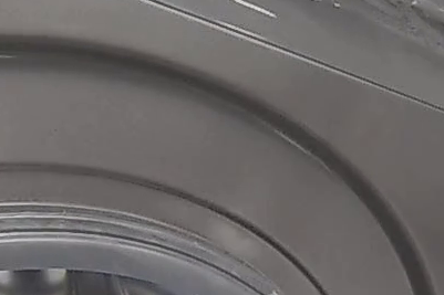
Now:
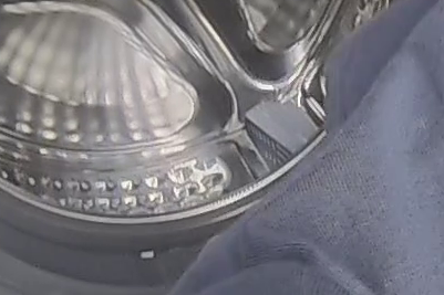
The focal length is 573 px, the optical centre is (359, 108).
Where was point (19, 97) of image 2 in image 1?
out of view
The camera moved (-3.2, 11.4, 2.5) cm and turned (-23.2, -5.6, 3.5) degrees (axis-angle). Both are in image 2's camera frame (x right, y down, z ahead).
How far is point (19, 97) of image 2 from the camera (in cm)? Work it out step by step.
Match in image 1: out of view, so can't triangulate
Depth: about 50.0 cm
